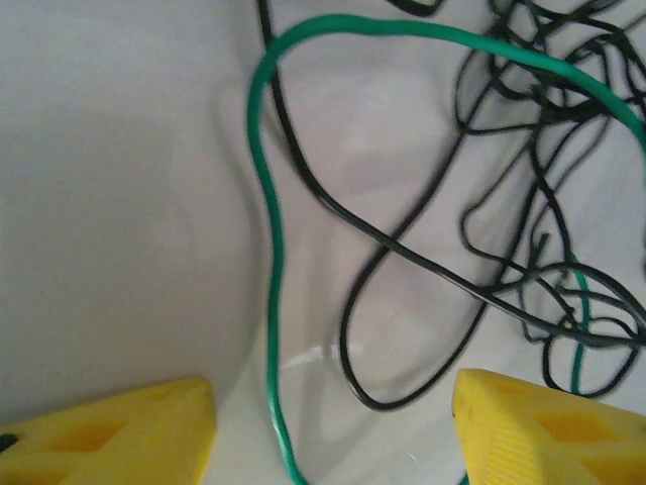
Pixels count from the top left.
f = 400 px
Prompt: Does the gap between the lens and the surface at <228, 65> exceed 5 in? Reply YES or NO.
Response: NO

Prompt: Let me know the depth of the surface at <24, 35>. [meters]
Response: 0.065 m

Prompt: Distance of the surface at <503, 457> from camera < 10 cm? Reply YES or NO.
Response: YES

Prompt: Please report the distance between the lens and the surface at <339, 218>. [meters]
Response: 0.101 m

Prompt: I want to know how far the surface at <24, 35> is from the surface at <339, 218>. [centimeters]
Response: 7.1 cm

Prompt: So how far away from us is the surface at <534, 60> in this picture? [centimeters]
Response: 10.1 cm

